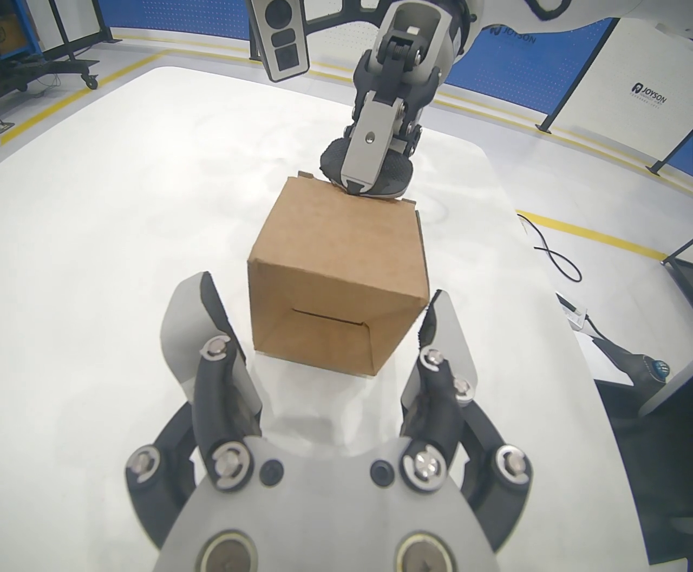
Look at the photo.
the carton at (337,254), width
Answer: The carton at (337,254): about 7.8 cm.
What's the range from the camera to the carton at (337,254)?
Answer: Roughly 11.6 cm from the viewpoint.
